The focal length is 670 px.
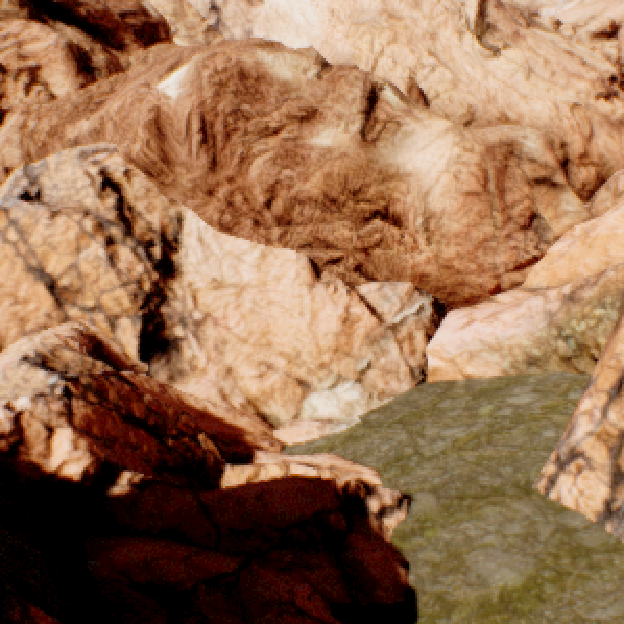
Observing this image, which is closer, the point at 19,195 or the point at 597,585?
the point at 597,585

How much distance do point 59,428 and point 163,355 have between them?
1011 centimetres

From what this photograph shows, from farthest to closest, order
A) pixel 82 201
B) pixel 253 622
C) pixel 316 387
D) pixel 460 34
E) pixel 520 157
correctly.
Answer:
1. pixel 460 34
2. pixel 520 157
3. pixel 82 201
4. pixel 316 387
5. pixel 253 622

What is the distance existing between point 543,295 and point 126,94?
18.4 metres

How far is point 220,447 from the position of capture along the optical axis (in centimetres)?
1935

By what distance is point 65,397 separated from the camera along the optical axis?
15.3 metres

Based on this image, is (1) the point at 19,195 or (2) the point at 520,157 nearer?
(1) the point at 19,195

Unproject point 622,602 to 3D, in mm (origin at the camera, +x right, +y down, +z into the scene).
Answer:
(4974, 4615, 10835)

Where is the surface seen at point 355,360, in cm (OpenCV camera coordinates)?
(157, 167, 2406)

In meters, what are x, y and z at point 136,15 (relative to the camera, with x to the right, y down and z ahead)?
(-12.49, -21.17, 46.78)

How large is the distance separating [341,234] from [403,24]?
12.8 metres

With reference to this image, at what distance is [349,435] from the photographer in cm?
2069

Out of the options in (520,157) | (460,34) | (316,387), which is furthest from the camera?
(460,34)

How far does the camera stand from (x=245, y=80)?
2608 cm

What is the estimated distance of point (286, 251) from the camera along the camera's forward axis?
2637 centimetres

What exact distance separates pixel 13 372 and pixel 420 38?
24885mm

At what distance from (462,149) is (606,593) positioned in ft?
60.2

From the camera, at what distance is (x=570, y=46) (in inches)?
1426

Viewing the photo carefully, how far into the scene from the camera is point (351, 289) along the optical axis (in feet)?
84.6

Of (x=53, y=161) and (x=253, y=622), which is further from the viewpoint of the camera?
(x=53, y=161)

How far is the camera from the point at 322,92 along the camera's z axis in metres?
26.3

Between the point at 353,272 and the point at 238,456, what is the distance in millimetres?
9843

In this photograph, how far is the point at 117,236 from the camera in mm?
25172
